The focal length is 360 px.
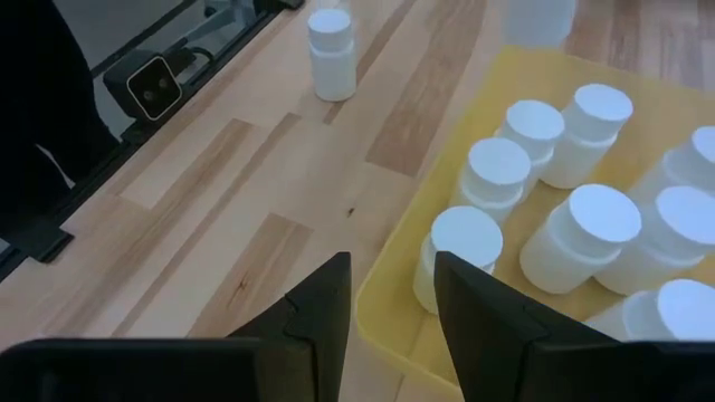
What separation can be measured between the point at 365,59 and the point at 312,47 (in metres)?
0.09

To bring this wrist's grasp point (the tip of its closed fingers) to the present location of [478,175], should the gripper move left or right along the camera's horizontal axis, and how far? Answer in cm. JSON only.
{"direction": "right", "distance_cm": 5.6}

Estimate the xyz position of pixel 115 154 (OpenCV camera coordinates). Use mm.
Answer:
(-208, -42, 308)

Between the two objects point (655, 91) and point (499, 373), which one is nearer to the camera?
point (499, 373)

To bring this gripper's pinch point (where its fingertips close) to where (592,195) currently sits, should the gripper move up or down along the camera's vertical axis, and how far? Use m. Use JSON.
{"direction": "up", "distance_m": 0.022}

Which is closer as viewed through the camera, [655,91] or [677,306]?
[677,306]

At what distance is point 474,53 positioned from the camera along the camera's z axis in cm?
38.2

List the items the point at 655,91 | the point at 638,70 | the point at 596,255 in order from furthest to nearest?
the point at 638,70, the point at 655,91, the point at 596,255

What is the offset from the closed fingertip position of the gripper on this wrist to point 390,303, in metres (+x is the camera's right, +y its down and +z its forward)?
(0.010, 0.046, 0.124)

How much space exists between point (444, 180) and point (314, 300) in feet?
0.59

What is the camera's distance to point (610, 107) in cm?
23.0

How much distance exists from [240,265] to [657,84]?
1.063 feet

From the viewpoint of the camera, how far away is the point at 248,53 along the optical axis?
0.39 meters

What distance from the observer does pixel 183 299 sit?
0.24 meters

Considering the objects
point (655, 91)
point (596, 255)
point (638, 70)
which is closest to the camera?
point (596, 255)

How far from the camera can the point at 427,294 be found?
211 millimetres

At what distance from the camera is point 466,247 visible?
0.18 meters

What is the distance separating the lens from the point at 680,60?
1.206 ft

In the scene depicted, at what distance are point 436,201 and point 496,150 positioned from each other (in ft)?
0.16

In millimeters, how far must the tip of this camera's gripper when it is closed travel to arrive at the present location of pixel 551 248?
138

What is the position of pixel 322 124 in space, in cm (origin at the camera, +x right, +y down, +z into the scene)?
(-3.3, -7.1, 32.7)

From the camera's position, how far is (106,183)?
29.4cm

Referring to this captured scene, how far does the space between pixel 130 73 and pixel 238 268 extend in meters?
0.18

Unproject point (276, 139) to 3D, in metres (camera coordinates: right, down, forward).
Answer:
(-0.072, -0.056, 0.318)

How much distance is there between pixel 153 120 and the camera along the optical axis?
1.038ft

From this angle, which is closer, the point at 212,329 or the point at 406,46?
the point at 212,329

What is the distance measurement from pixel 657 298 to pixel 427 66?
0.933 feet
